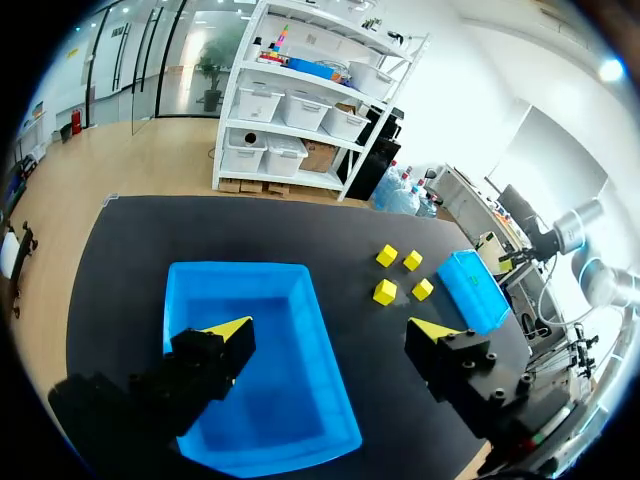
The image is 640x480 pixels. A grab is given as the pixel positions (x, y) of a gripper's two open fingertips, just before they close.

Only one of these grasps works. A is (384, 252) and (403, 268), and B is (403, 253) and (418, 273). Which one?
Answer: B

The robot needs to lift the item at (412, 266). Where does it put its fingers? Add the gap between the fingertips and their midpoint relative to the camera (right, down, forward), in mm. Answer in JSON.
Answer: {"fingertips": [[401, 255], [418, 269]], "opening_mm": 52, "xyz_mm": [188, 43, 468]}

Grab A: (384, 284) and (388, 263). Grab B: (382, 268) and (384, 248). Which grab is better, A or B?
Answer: B

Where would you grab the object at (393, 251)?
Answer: [[375, 250], [393, 265]]

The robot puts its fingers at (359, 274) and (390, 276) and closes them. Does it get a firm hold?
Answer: No

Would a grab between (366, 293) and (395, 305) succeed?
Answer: Yes

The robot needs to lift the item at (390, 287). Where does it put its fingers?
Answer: [[364, 285], [398, 301]]

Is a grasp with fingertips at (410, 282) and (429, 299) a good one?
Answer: Yes

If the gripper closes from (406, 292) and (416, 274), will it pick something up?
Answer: No

